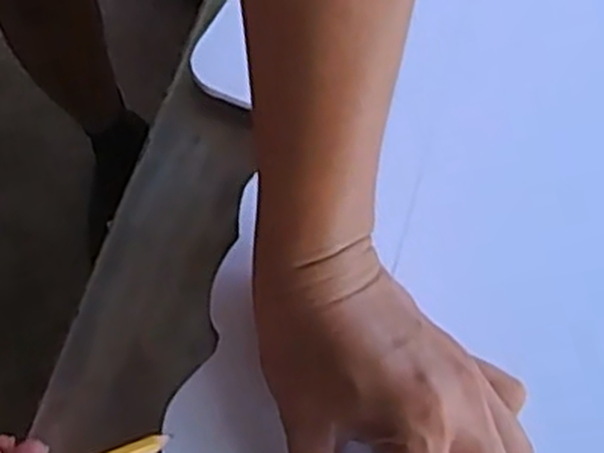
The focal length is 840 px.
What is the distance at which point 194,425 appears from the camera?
0.383 metres

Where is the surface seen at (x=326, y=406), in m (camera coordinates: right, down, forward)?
(0.009, 0.072, 0.340)

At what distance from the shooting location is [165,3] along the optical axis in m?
1.350

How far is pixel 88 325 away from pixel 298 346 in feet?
0.406

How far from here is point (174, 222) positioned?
1.423 feet

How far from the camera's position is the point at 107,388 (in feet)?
1.295

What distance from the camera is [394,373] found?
0.333 meters

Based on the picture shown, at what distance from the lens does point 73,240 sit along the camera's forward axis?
118.0 cm

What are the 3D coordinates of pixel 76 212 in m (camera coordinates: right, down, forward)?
(-0.334, -0.021, 1.206)

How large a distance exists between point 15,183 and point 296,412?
0.948 m

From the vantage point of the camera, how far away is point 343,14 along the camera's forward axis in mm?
313

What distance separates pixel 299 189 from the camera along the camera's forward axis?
33.8cm

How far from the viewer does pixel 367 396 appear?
330mm

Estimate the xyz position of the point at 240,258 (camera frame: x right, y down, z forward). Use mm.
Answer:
(-31, 16, 411)

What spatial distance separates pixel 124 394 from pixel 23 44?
59.0cm
